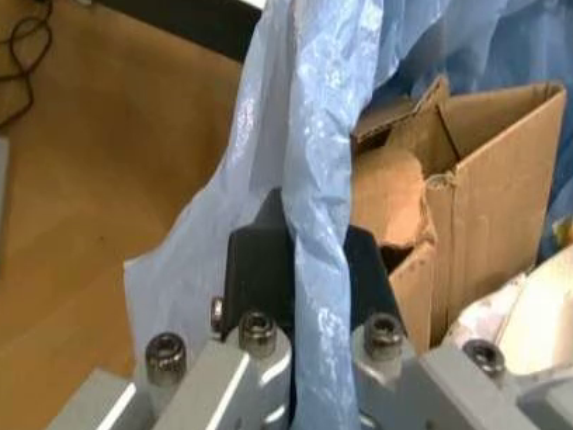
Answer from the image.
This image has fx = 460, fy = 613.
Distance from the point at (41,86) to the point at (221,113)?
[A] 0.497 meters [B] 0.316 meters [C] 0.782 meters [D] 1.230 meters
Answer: A
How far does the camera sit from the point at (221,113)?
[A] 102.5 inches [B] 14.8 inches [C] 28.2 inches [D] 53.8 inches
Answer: D
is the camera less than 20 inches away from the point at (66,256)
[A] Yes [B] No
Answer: B
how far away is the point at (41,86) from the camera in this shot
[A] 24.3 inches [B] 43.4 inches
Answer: B
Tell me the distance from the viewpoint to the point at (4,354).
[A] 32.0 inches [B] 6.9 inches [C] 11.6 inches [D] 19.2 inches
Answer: A
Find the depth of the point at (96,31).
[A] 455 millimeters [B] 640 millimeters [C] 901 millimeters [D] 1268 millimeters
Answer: D
